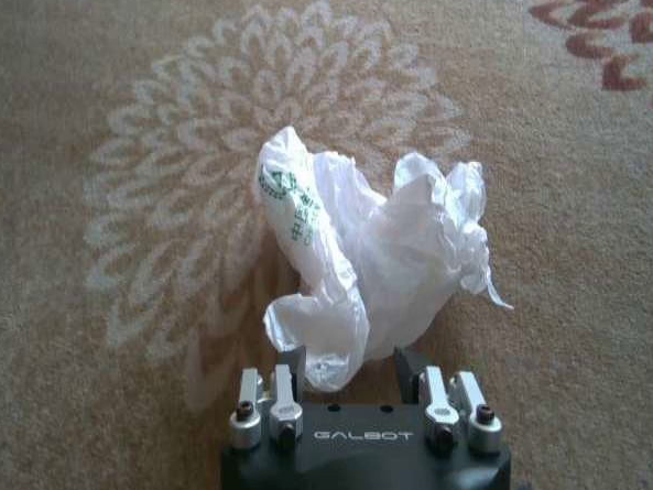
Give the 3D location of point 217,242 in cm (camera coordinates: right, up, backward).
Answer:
(-11.2, 0.2, -37.1)

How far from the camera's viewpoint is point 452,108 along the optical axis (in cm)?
43.2

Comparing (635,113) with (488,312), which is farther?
(635,113)

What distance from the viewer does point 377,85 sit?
0.458m

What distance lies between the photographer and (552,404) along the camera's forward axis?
282mm

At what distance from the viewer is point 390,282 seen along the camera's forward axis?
280 mm

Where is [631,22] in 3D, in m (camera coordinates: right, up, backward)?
(0.415, 0.227, -0.477)

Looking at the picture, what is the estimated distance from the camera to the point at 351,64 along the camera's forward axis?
0.480m

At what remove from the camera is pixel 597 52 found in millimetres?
457

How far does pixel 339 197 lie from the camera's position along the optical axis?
32.7cm

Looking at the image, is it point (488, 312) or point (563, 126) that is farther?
point (563, 126)

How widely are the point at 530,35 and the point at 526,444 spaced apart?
409 mm

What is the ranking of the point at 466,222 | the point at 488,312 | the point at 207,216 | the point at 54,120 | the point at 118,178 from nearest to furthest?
the point at 466,222, the point at 488,312, the point at 207,216, the point at 118,178, the point at 54,120

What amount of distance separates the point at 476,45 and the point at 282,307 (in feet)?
1.300

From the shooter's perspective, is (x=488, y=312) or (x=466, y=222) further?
(x=488, y=312)

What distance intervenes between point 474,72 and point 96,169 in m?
0.475

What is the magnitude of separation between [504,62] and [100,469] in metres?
0.546

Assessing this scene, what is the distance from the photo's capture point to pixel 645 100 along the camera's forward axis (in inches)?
16.35

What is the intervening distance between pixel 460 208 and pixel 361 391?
0.455 feet

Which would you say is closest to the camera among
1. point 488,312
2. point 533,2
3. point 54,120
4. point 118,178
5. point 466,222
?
point 466,222

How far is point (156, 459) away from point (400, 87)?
398 mm

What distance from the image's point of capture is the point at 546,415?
0.279 m

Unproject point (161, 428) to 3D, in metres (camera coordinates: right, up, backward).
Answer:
(-0.136, -0.114, -0.296)
